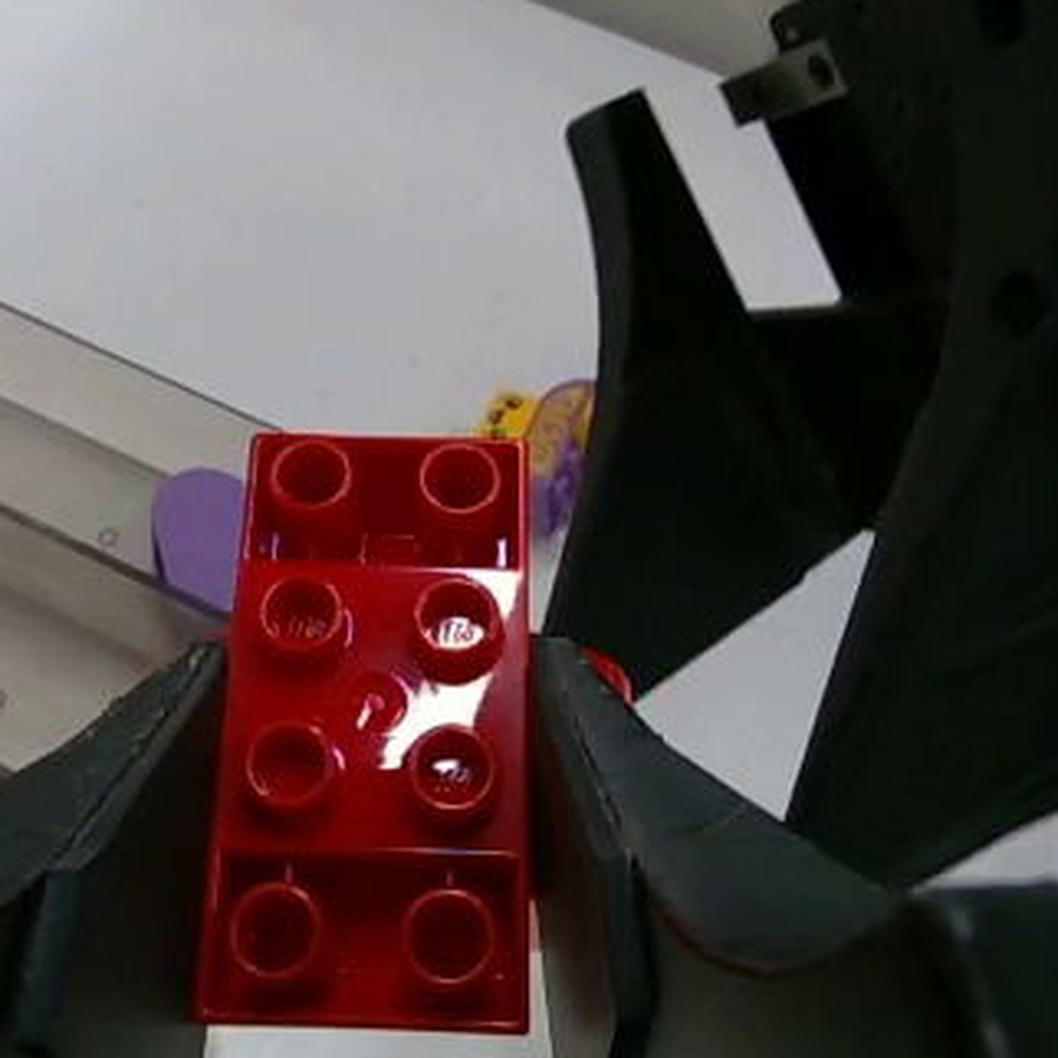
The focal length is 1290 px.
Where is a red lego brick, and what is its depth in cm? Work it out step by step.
Position in the image: (366, 901)
Opposite edges: (362, 1023), (383, 438)
Size in pixels = √((383 - 362)² + (1023 - 438)²) = 585 px
Physical size ≈ 5.9 cm
Distance = focal length · physical size / size in pixels = 1290 · 5.9 / 585 = 13.0 cm
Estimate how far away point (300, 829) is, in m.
0.123
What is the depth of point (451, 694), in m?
0.129
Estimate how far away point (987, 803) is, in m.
0.161
